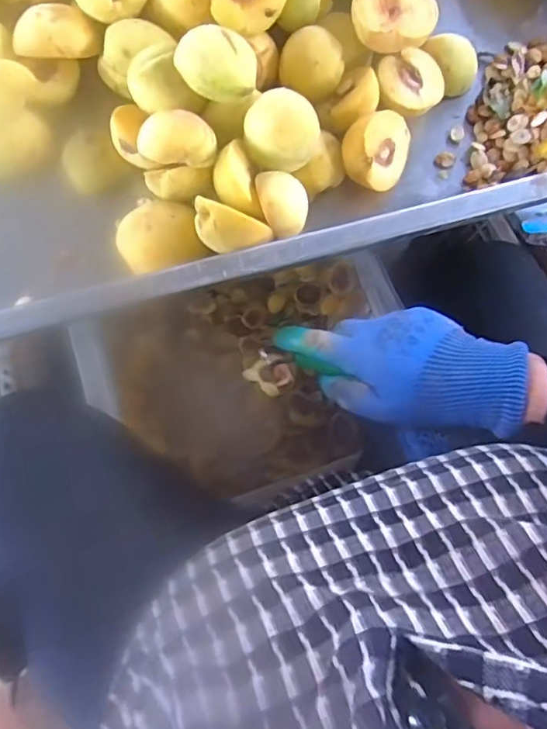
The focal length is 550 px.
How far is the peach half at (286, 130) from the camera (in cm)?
46.7
